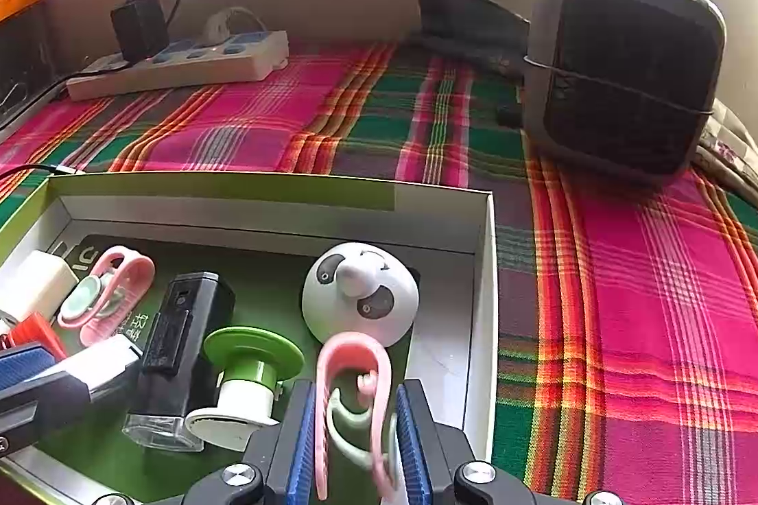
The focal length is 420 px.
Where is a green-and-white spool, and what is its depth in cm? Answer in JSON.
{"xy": [246, 383], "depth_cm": 12.5}
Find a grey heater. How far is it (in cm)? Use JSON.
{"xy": [623, 68], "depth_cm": 16.8}
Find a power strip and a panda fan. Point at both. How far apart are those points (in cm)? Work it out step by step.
Power strip: at (178, 64), depth ≈ 32.7 cm
Panda fan: at (359, 291), depth ≈ 14.4 cm
Offset in the image plane ≈ 26.4 cm
Depth offset = 32.7 − 14.4 = 18.3 cm
Straight-line distance = √(offset in the image plane² + depth offset²) = √(26.4² + 18.3²) = 32.1 cm
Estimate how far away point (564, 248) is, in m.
0.18
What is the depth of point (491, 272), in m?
0.13
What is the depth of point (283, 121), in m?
0.27
